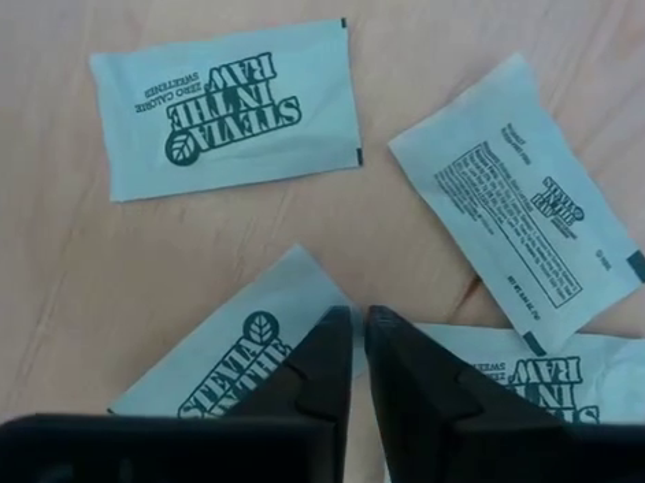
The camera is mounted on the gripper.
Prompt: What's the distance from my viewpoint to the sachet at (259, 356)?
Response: It's 10.0 centimeters away.

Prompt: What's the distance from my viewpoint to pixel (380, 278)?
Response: It's 9.6 centimeters away.

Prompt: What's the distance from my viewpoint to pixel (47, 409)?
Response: It's 10.3 centimeters away.

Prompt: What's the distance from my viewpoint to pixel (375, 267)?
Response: It's 9.6 centimeters away.

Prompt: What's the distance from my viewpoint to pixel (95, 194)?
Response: It's 9.6 centimeters away.

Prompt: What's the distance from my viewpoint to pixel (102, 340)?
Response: It's 10.0 centimeters away.

